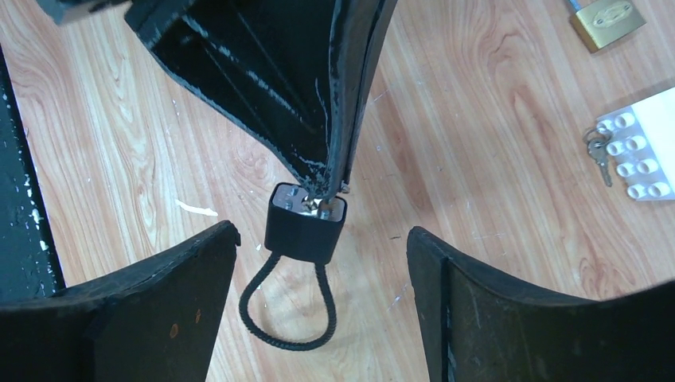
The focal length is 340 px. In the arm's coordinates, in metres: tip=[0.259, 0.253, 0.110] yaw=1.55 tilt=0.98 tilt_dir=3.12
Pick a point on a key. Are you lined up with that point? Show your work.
Key: pixel (310, 204)
Where the gripper would land if lowered straight down: (320, 230)
Error right in the image ≈ -0.003 m
Error up in the image ≈ 0.010 m
Image right, in the arm's axes = (cos(yaw), sin(yaw)) = (cos(1.55), sin(1.55)) = (0.021, 1.000)
Image up, in the arm's axes = (-sin(yaw), cos(yaw)) = (-1.000, 0.021)
Move = error right × image right + error up × image up = -0.003 × (0.021, 1.000) + 0.010 × (-1.000, 0.021) = (-0.010, -0.003) m
Target = tip + move = (0.259, 0.253) + (-0.010, -0.003) = (0.249, 0.250) m
Distance to move = √((-0.010)² + (-0.003)²) = 0.010 m
Lined up (within 0.02 m)? 0.010 < 0.02, so yes
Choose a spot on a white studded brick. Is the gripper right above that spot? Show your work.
White studded brick: pixel (648, 143)
Where the gripper would land if lowered straight down: (320, 230)
Error right in the image ≈ 0.199 m
Error up in the image ≈ 0.050 m
Image right, in the arm's axes = (cos(yaw), sin(yaw)) = (cos(1.55), sin(1.55)) = (0.021, 1.000)
Image up, in the arm's axes = (-sin(yaw), cos(yaw)) = (-1.000, 0.021)
Move = error right × image right + error up × image up = 0.199 × (0.021, 1.000) + 0.050 × (-1.000, 0.021) = (-0.046, 0.200) m
Target = tip + move = (0.259, 0.253) + (-0.046, 0.200) = (0.213, 0.453) m
Distance to move = √((-0.046)² + 0.200²) = 0.205 m
Lined up (within 0.02 m)? 0.205 ≥ 0.02, so no
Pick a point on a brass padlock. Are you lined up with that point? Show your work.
Brass padlock: pixel (609, 21)
Where the gripper would land if lowered straight down: (320, 230)
Error right in the image ≈ 0.196 m
Error up in the image ≈ 0.139 m
Image right, in the arm's axes = (cos(yaw), sin(yaw)) = (cos(1.55), sin(1.55)) = (0.021, 1.000)
Image up, in the arm's axes = (-sin(yaw), cos(yaw)) = (-1.000, 0.021)
Move = error right × image right + error up × image up = 0.196 × (0.021, 1.000) + 0.139 × (-1.000, 0.021) = (-0.135, 0.199) m
Target = tip + move = (0.259, 0.253) + (-0.135, 0.199) = (0.124, 0.452) m
Distance to move = √((-0.135)² + 0.199²) = 0.240 m
Lined up (within 0.02 m)? 0.240 ≥ 0.02, so no
